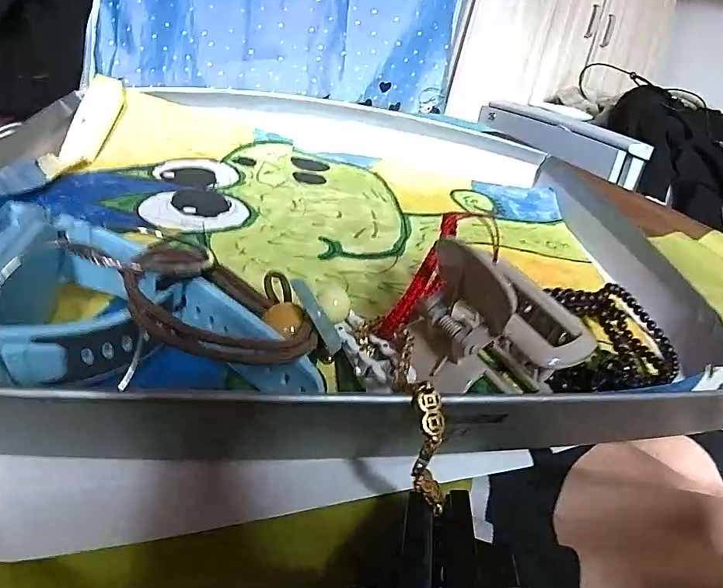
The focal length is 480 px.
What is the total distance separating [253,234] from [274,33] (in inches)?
26.06

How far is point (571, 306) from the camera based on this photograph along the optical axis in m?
0.198

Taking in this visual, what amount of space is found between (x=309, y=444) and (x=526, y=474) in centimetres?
8.3

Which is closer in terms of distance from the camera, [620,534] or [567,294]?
[620,534]

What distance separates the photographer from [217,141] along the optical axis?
0.275m

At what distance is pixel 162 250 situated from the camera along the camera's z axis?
12.9 cm

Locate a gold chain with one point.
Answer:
(426,414)

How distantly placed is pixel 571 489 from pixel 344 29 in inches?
30.71

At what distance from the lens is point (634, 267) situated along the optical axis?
24.5 cm

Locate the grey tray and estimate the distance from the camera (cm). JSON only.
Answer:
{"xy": [117, 421], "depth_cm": 8.8}

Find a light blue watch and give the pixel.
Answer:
(15, 301)

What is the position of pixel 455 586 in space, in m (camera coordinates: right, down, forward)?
(0.016, 0.053, 0.074)

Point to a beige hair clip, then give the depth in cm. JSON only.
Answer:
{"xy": [491, 309], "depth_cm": 12.4}

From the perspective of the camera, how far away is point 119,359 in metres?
0.110

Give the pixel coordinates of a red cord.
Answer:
(420,286)

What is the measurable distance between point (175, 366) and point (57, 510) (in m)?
0.048

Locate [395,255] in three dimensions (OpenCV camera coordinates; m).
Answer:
(0.015, -0.017, 0.212)

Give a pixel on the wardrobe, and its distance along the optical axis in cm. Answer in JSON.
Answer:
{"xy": [552, 29], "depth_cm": 91.3}

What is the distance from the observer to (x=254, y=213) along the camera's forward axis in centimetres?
21.9

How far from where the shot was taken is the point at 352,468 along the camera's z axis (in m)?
0.116

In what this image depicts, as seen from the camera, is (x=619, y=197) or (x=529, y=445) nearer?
(x=529, y=445)

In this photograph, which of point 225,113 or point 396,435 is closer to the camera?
point 396,435

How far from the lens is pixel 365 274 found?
0.194 meters
